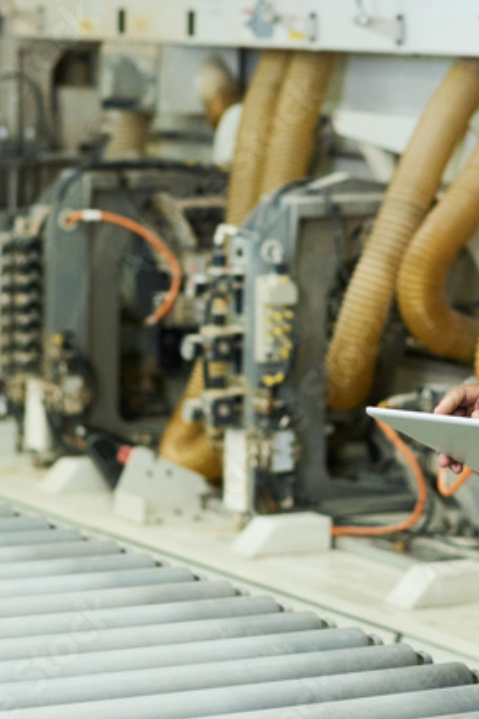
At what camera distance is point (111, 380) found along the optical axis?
21.4 feet

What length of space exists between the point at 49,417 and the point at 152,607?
150 inches

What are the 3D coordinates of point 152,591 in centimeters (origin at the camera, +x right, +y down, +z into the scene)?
(-12, 33, 280)

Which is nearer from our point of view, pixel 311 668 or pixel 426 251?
pixel 311 668

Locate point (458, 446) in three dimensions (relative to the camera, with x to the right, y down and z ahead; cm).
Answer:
(27, 11, 242)

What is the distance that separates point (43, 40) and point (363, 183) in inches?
79.5

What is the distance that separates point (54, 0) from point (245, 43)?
3.82ft

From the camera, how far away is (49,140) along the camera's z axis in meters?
7.44

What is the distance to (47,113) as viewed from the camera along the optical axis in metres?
7.43

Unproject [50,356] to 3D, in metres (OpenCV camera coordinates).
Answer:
(-0.62, -0.01, 6.39)

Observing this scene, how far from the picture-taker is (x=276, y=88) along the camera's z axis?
254 inches

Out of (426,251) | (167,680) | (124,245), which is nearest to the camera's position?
(167,680)

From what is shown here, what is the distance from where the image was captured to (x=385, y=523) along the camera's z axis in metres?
5.50

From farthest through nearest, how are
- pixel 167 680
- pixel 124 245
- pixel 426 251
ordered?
1. pixel 124 245
2. pixel 426 251
3. pixel 167 680

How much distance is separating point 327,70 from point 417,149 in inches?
29.9

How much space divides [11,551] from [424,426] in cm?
100

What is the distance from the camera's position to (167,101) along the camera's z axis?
713cm

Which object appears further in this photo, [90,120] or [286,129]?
[90,120]

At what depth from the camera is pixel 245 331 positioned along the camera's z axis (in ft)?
18.2

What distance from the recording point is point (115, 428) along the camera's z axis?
6.52 m

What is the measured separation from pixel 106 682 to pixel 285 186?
138 inches

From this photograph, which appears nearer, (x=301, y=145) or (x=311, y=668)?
(x=311, y=668)

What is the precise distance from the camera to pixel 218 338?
555 cm
